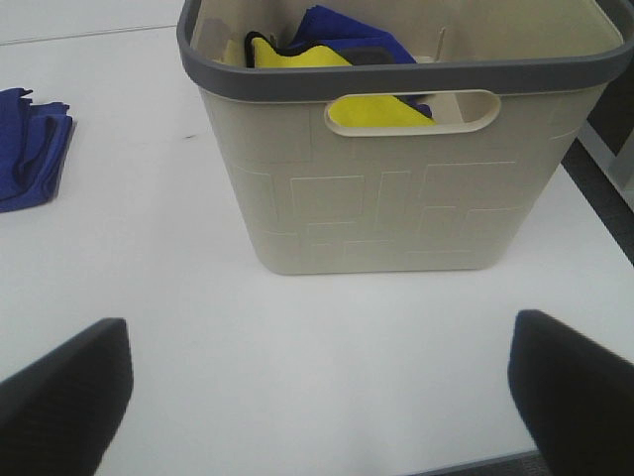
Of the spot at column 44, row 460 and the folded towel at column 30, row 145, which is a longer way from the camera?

the folded towel at column 30, row 145

